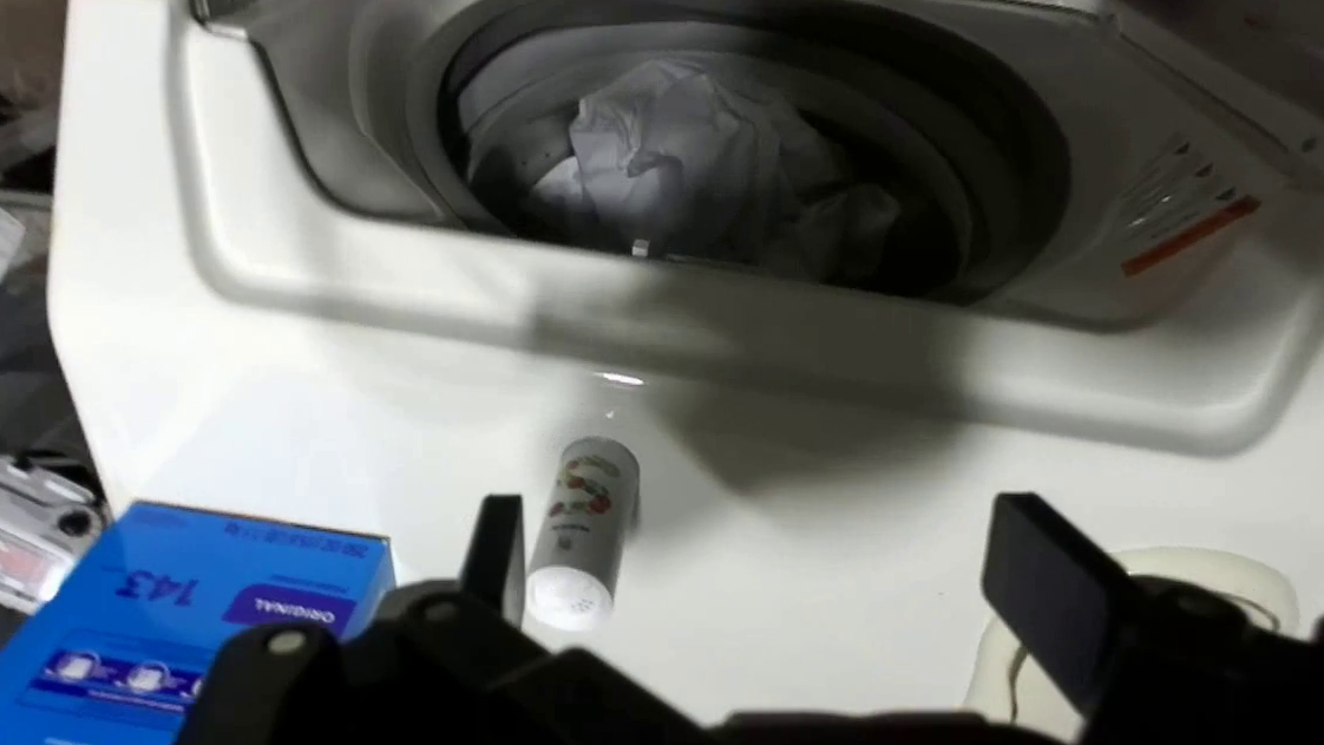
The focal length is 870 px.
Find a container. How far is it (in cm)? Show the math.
Location: (583, 522)
Endpoints: (543, 522), (624, 546)
Size in the image = sqrt((624 - 543)**2 + (546 - 522)**2) = 84 px
Real size ~ 3.8 cm
Distance = focal length * real size / size in the image = 870 * 3.8 / 84 = 39.4 cm
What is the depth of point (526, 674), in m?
0.10
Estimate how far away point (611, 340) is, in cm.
42.7
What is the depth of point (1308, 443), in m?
0.40
